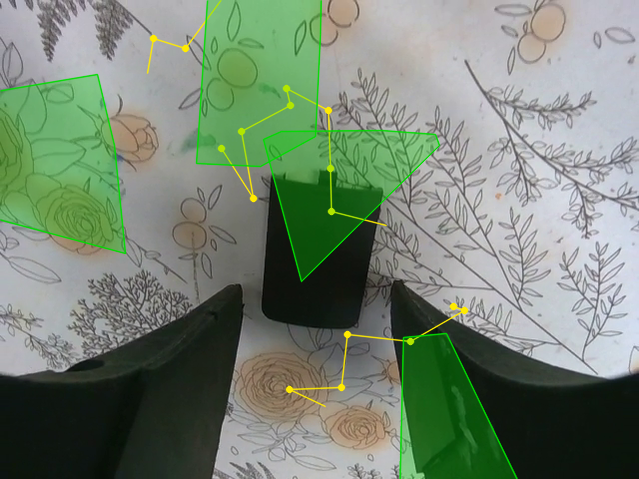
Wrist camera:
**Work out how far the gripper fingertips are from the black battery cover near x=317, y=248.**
~0.8in

